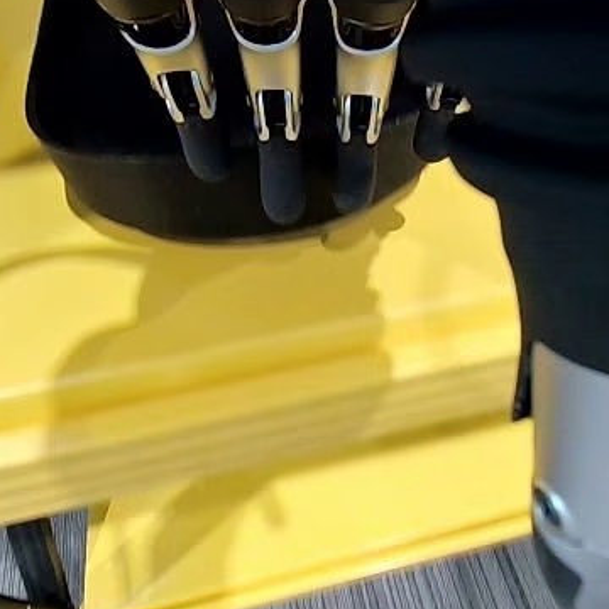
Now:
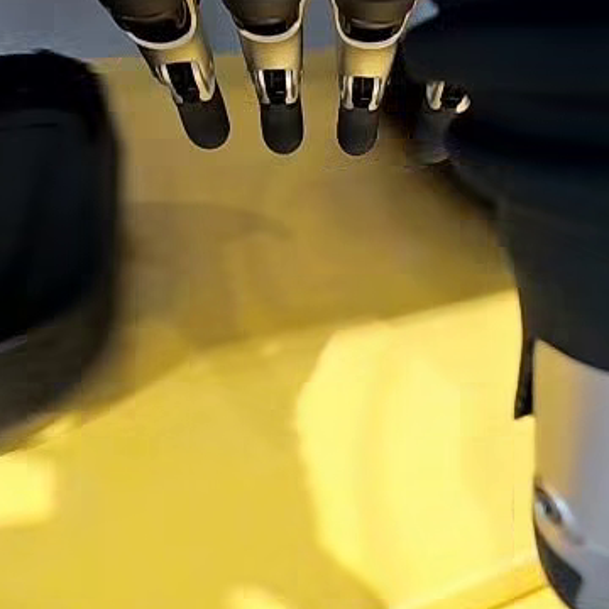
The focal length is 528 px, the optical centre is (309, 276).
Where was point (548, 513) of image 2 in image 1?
on the gripper
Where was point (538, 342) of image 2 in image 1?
on the gripper
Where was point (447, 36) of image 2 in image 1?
on the gripper
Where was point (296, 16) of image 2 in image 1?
on the gripper
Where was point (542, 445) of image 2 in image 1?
on the gripper
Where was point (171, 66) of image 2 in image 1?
on the gripper
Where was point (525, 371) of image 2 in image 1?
on the gripper
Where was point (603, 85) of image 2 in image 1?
on the gripper
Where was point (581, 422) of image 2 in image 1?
on the gripper
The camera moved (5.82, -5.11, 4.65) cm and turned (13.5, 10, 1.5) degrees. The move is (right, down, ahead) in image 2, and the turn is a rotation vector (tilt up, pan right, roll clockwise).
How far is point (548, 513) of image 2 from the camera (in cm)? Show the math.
In image 1: it moves with the camera, so can't triangulate
Depth ≈ 7.6 cm
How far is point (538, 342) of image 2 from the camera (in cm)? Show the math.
In image 1: it moves with the camera, so can't triangulate
Depth ≈ 6.8 cm
